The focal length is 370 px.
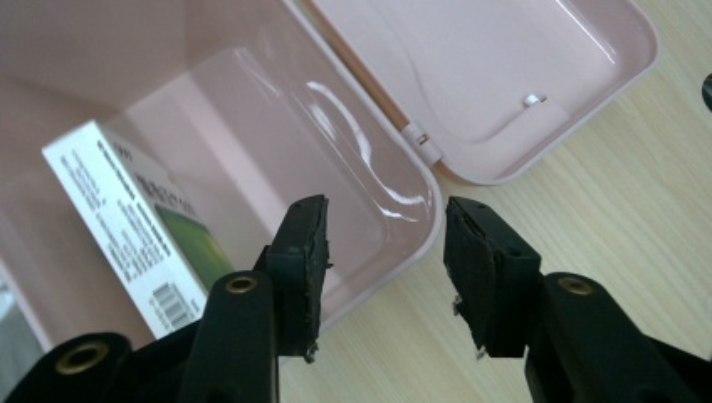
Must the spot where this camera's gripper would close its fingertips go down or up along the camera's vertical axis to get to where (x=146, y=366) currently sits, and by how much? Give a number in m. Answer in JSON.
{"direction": "down", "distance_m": 0.021}

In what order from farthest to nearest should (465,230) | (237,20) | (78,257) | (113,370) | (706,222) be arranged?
(706,222) > (237,20) > (78,257) > (465,230) > (113,370)

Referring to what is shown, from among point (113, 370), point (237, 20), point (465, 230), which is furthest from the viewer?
point (237, 20)

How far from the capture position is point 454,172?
15.5cm

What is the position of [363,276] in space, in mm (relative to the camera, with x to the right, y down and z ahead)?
(6, 55, 266)

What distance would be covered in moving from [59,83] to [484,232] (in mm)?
264

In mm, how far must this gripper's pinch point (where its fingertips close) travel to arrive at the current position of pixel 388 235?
162

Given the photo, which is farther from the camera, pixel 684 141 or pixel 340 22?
pixel 684 141

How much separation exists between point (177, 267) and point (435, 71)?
0.541 ft

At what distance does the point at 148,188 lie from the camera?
0.192 meters

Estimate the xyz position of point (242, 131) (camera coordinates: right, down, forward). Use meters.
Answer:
(-0.087, -0.053, 0.282)

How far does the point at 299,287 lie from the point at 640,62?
0.752 ft

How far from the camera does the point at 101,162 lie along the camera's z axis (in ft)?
0.581

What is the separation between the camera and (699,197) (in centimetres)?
29.3

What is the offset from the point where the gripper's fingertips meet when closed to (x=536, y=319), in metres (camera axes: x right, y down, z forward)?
(0.026, 0.017, -0.042)

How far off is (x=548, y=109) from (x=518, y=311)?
152 mm

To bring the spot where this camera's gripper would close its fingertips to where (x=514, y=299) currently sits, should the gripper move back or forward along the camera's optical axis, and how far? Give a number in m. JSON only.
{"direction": "back", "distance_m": 0.040}

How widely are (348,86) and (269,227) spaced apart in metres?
0.142

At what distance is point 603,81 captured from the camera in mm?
204

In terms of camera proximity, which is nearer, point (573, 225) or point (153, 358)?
point (153, 358)

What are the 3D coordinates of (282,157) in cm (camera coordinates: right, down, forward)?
(-5.5, -3.4, 28.0)

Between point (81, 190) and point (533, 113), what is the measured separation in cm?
22.8

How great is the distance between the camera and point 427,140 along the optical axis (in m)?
0.150

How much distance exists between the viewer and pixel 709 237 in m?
0.287

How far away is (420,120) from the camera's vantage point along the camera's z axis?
17.2cm

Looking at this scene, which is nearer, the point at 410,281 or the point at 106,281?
the point at 106,281

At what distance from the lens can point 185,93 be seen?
284 millimetres
